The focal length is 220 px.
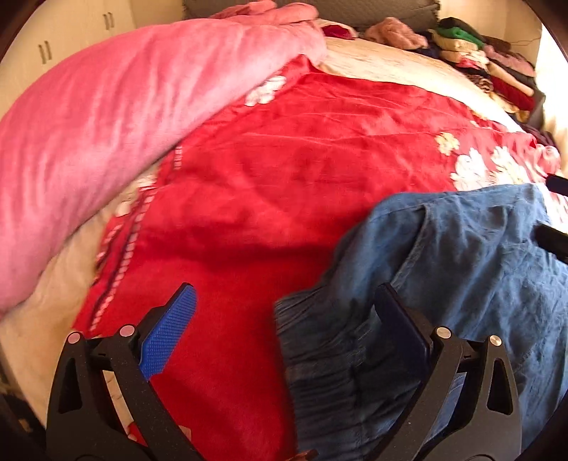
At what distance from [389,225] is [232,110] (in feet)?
0.86

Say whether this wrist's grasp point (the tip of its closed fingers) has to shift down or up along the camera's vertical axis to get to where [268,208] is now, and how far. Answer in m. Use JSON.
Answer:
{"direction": "up", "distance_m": 0.048}

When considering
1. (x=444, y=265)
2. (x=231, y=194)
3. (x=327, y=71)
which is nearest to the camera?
(x=444, y=265)

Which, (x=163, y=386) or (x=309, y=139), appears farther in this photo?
(x=309, y=139)

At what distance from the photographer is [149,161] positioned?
8.65 inches

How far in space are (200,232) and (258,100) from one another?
0.805 feet

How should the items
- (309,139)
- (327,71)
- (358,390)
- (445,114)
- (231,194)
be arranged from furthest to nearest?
(327,71)
(445,114)
(309,139)
(231,194)
(358,390)

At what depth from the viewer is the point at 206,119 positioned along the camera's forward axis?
25.6 centimetres

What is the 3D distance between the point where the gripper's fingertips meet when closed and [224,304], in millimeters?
43

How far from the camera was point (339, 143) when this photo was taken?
17.9cm

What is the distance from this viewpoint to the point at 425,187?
16.3cm

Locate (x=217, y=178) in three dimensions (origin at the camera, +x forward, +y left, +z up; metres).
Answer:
(0.168, 0.053, 0.038)

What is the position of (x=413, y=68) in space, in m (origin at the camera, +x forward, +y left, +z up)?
(0.570, -0.507, 0.617)

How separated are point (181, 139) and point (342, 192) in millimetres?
209

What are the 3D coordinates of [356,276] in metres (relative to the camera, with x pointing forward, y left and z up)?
(0.111, -0.039, -0.027)

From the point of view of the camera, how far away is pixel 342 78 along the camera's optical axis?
32.8 centimetres

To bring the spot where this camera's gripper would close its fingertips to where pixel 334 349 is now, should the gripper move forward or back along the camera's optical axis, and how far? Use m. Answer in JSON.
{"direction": "back", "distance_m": 0.033}

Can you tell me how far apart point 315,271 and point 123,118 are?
236 millimetres

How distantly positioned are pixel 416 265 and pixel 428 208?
0.04m

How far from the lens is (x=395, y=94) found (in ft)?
0.93

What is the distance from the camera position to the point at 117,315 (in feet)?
0.43

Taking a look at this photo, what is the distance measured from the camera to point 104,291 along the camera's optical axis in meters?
0.14

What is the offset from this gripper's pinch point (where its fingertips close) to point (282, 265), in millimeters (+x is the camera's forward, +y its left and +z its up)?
(17, 1, 8)

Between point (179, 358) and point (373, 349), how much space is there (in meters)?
0.12

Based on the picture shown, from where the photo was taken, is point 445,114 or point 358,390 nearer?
point 358,390

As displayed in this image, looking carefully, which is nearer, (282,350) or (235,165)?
(282,350)

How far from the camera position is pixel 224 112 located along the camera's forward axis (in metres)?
0.27
